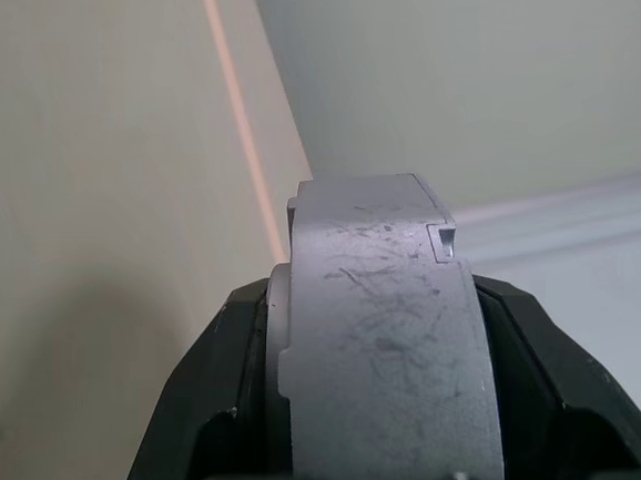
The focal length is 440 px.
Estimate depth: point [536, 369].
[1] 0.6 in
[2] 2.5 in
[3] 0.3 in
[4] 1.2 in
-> 2
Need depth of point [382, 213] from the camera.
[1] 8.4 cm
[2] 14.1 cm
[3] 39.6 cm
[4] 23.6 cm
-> 1
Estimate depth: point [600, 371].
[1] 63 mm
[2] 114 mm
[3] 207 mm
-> 1
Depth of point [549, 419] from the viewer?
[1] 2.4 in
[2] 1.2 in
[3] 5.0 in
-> 1
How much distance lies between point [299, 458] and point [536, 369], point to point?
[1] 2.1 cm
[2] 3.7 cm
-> 2
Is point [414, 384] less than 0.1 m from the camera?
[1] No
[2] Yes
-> 2
